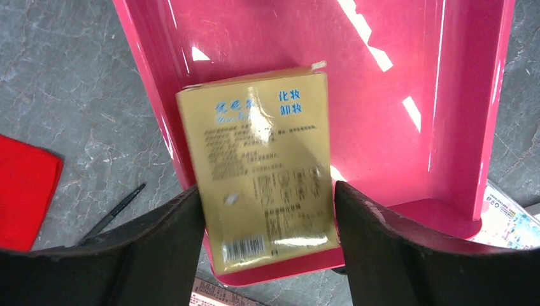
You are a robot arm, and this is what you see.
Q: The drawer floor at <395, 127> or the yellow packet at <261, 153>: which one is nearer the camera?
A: The yellow packet
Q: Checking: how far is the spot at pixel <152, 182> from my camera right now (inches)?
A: 8.7 in
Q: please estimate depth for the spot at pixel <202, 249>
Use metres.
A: 0.229 m
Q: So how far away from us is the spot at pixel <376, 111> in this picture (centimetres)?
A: 17.1 cm
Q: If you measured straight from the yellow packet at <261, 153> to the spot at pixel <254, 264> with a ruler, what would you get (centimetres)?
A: 5.3 cm
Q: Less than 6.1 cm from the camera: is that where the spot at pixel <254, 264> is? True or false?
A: False
